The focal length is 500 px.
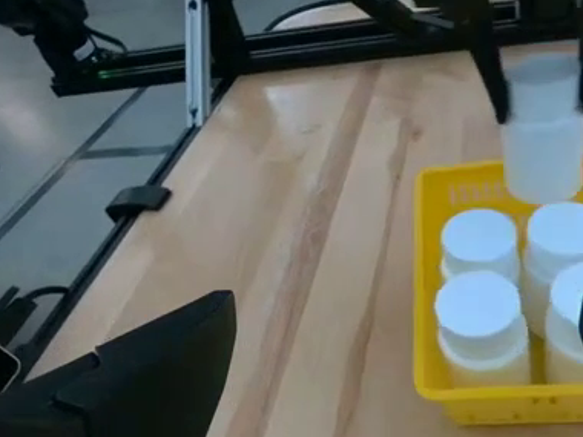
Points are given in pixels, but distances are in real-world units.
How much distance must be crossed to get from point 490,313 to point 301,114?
355mm

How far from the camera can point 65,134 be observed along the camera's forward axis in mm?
2684

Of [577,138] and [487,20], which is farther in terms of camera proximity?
[577,138]

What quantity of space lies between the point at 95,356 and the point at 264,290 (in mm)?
269

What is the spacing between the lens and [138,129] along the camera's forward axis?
2.50m

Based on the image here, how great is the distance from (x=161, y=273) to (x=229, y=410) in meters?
0.14

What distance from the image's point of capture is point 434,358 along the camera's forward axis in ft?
0.70

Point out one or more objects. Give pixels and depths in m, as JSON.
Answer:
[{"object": "yellow basket", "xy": [441, 379], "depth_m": 0.211}]

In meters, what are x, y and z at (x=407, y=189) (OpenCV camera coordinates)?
(0.090, -0.022, 0.377)

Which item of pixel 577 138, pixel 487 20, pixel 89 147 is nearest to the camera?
pixel 487 20

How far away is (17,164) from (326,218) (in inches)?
101.24

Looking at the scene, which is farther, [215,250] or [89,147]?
[89,147]

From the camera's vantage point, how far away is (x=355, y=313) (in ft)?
1.01

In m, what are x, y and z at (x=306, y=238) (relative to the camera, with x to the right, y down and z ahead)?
(0.012, 0.015, 0.372)

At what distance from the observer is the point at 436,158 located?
396 mm

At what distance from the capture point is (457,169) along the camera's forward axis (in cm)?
28.5

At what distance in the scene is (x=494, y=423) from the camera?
23.1cm

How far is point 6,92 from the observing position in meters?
3.40
